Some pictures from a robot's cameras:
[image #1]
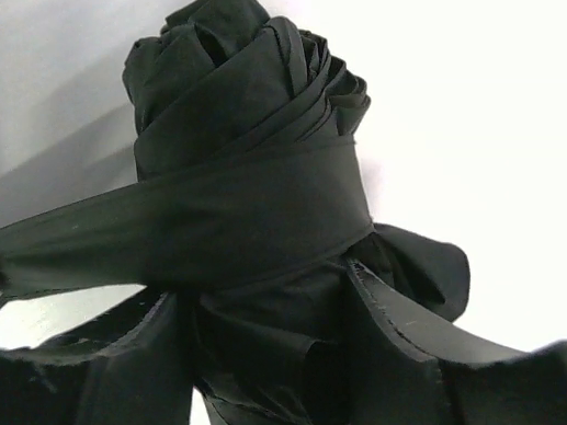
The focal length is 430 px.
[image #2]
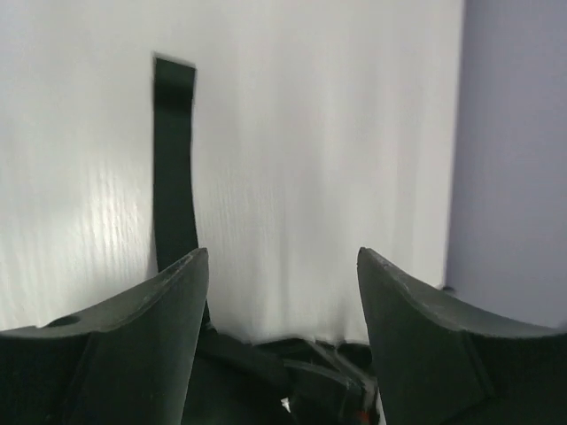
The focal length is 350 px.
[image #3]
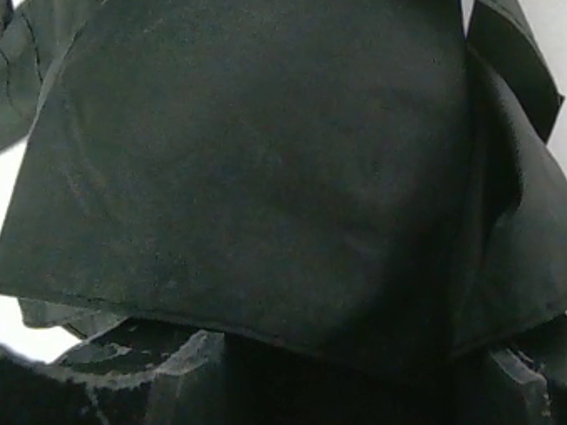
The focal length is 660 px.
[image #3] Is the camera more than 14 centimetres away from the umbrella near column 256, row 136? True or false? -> false
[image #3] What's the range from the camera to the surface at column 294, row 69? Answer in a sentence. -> The surface at column 294, row 69 sits 10.5 centimetres from the camera.
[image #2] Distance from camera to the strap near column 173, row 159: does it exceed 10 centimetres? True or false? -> true
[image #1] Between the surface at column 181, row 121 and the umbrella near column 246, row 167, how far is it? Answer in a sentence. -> Measured in 3D, the distance from the umbrella near column 246, row 167 to the surface at column 181, row 121 is 2.0 centimetres.
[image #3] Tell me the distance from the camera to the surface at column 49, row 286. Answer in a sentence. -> The z-distance from the camera to the surface at column 49, row 286 is 10.6 centimetres.
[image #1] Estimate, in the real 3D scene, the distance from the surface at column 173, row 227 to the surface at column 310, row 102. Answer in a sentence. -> The surface at column 173, row 227 and the surface at column 310, row 102 are 4.9 centimetres apart.
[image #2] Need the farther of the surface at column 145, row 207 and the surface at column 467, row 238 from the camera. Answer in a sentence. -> Of the surface at column 145, row 207 and the surface at column 467, row 238, the more distant from the viewpoint is the surface at column 467, row 238.
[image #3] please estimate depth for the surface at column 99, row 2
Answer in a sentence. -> The camera depth at the surface at column 99, row 2 is 12.4 centimetres.
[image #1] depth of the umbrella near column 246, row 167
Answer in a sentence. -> The umbrella near column 246, row 167 is at a depth of 10.7 centimetres.
